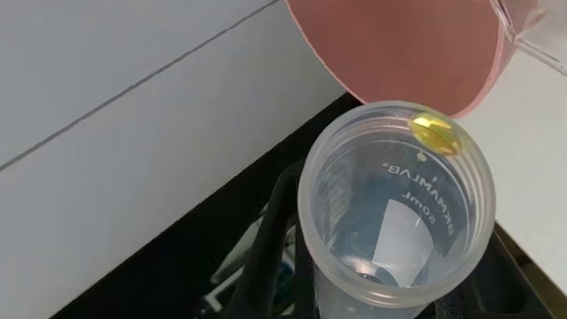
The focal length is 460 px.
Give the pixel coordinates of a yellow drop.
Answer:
[436,133]

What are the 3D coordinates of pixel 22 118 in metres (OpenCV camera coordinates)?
(-0.182, -0.028, 0.341)

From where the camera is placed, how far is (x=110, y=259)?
64.3 cm

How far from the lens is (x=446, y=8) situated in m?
0.267

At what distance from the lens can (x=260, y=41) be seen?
48.9 centimetres

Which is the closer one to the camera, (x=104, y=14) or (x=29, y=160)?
(x=104, y=14)

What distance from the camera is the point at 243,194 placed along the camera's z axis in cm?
91.9

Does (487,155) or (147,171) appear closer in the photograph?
(487,155)

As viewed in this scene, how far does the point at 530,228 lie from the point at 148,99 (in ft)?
1.136

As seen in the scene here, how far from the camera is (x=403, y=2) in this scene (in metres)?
0.280

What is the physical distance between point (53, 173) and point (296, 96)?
0.352 meters

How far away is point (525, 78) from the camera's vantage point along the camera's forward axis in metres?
0.268

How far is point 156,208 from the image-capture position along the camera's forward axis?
62.3 centimetres

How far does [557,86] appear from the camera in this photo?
252 millimetres

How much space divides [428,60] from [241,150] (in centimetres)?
44.3

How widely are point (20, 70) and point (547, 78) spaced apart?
325mm

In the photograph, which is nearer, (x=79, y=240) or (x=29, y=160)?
(x=29, y=160)

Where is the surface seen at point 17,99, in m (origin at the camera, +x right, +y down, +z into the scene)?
(-0.177, -0.039, 0.327)
